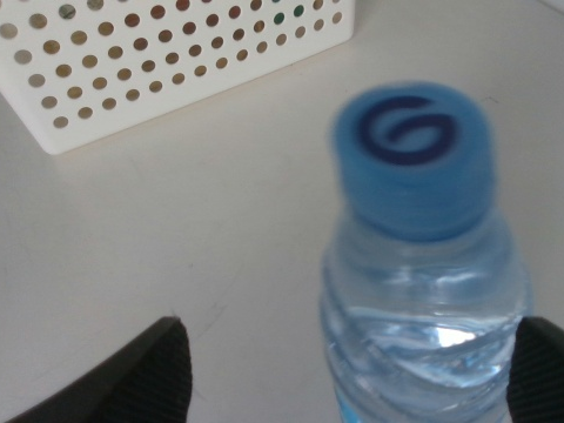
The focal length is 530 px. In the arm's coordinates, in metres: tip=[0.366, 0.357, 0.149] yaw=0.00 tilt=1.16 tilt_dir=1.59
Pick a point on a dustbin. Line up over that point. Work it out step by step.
Dustbin: pixel (173, 65)
Going straight down, the gripper lands: below the image
Offset right in the image ≈ -0.106 m
Offset up in the image ≈ 0.242 m
Image right, in the arm's axes = (cos(yaw), sin(yaw)) = (cos(0.00), sin(0.00)) = (1.000, 0.000)
Image up, in the arm's axes = (-sin(yaw), cos(yaw)) = (0.000, 1.000)
Move = offset right × image right + offset up × image up = -0.106 × (1.000, 0.000) + 0.242 × (0.000, 1.000) = (-0.106, 0.242) m
New position = tip + move = (0.366, 0.357) + (-0.106, 0.242) = (0.260, 0.599) m
Length of the move = √((-0.106)² + 0.242²) = 0.264 m
Lined up before the move (within 0.02 m)? 0.264 ≥ 0.02, so no
